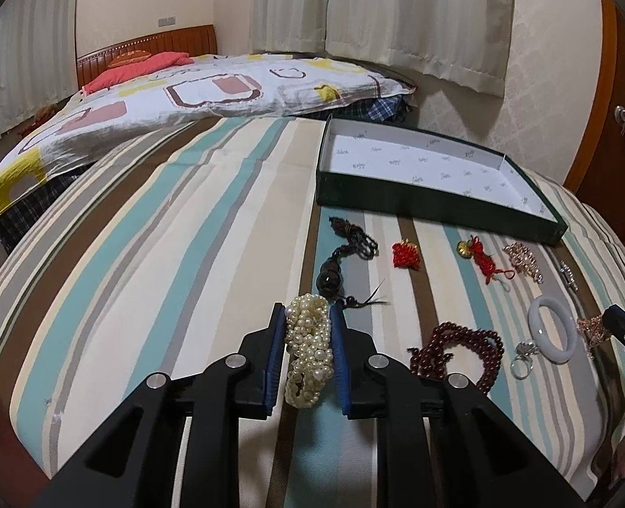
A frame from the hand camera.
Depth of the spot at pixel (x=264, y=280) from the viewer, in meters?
The spot at pixel (x=264, y=280) sits about 0.179 m away.
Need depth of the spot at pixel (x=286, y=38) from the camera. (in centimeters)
About 105.7 cm from the camera.
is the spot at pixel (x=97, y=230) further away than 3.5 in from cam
Yes.
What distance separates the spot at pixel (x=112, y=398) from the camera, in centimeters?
Somewhere near 10.2 cm.
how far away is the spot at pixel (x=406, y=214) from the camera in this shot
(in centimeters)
Looks like 24.1 cm.
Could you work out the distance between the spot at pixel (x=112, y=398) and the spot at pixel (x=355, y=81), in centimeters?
Around 97.1 cm, point to point.
